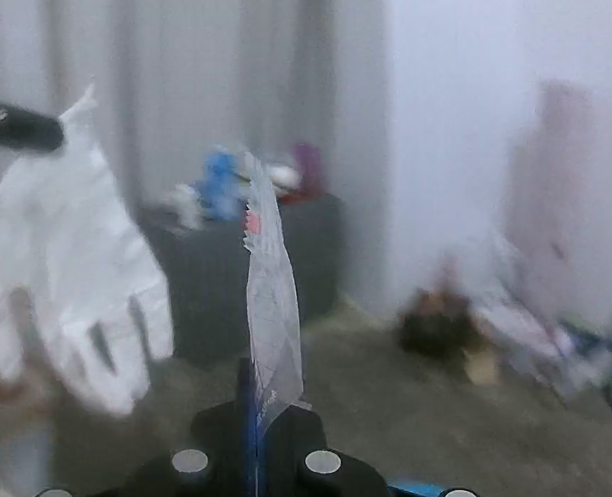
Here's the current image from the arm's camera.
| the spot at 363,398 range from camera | 103.9 centimetres |
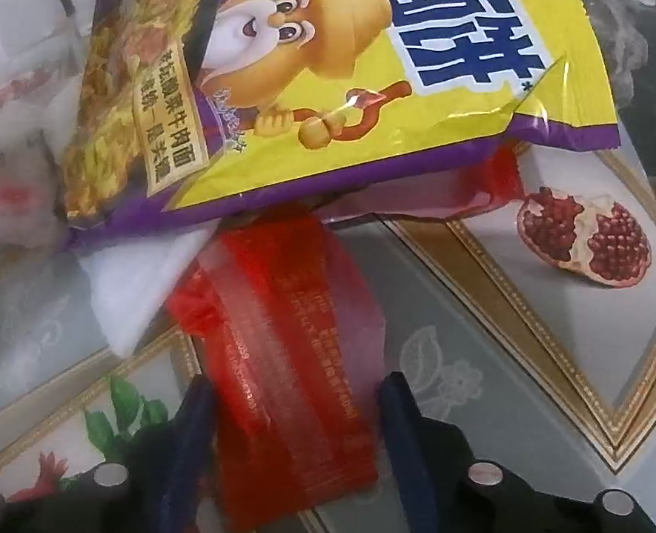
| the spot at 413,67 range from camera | 10.6 centimetres |
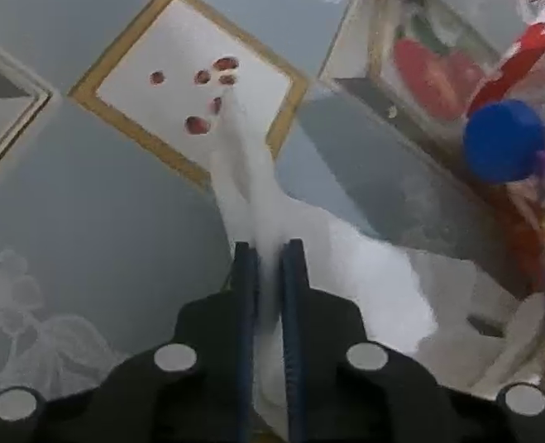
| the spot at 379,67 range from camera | 22.3 centimetres |
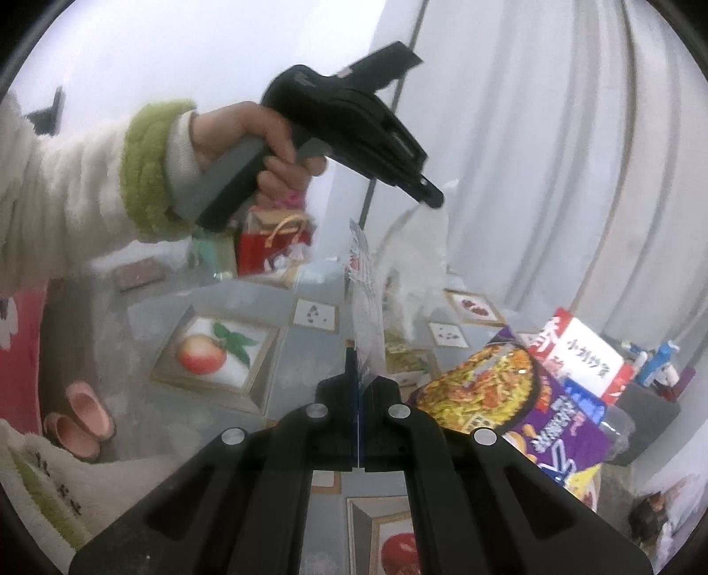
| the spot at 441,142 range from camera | 112.1 centimetres |
